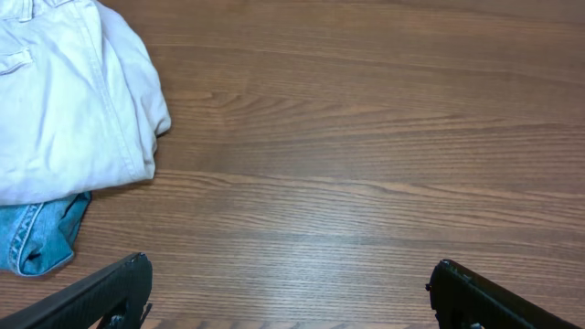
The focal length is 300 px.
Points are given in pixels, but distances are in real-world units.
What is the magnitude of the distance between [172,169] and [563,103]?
614 millimetres

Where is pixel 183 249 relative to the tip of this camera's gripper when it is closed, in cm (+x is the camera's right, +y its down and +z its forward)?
(-11.8, 5.6, 22.4)

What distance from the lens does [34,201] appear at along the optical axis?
0.28m

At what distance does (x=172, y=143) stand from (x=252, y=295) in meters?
0.21

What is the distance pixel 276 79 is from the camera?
17.28 inches

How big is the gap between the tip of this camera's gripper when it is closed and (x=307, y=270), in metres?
0.24

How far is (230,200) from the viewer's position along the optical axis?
0.35m

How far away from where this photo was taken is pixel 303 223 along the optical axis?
34.7 centimetres

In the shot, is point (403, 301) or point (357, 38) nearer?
point (403, 301)

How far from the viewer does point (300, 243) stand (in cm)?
33.6

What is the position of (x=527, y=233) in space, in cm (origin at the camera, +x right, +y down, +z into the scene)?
(29.8, 8.7, 37.4)

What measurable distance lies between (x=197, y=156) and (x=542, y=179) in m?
0.47

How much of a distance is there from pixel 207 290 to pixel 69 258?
13.8 cm

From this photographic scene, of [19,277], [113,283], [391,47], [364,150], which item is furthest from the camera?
[391,47]

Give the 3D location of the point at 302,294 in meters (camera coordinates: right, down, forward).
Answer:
(0.009, 0.136, 0.312)

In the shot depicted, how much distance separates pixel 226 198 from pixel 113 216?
123mm

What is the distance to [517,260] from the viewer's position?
0.36 metres

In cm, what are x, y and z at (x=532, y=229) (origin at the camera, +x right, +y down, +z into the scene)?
(30.7, 8.3, 37.6)

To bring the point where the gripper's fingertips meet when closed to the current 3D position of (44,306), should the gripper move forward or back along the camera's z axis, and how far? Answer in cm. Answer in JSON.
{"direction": "back", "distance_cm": 3.5}

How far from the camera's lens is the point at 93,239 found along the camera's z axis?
312mm

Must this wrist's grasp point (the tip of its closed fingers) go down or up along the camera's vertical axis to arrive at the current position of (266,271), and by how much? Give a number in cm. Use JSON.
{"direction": "down", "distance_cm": 8.1}

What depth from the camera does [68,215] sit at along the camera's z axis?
0.987 feet

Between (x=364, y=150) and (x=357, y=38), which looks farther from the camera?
(x=357, y=38)

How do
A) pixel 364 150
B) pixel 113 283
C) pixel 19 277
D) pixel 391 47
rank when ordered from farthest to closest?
pixel 391 47 > pixel 364 150 > pixel 19 277 > pixel 113 283

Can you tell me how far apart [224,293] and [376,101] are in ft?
1.08

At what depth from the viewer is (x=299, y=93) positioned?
1.415 ft

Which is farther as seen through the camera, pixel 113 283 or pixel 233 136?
pixel 233 136
